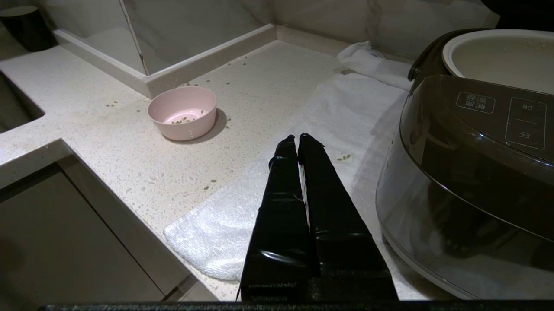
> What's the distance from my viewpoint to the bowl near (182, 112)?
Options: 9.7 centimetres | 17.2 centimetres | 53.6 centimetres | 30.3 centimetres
53.6 centimetres
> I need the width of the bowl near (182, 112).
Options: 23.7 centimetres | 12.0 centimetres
12.0 centimetres
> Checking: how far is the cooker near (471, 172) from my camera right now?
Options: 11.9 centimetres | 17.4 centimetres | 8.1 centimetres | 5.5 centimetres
17.4 centimetres
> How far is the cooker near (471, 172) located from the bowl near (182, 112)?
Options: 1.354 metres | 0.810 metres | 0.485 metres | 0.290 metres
0.485 metres
